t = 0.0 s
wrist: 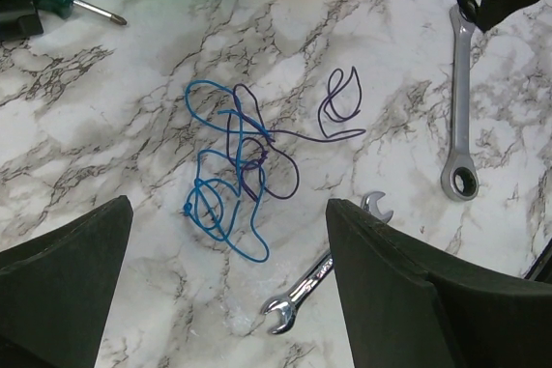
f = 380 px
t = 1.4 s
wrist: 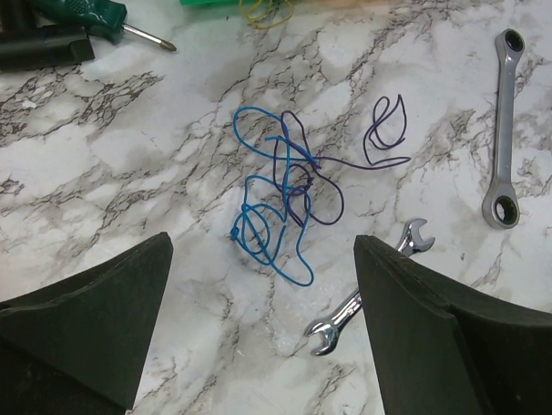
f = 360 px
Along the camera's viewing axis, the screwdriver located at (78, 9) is 9.3 inches out.
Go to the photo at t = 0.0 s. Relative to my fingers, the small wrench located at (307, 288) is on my right.
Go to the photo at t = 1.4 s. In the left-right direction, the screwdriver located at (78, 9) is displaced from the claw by 5.1 inches to the left.
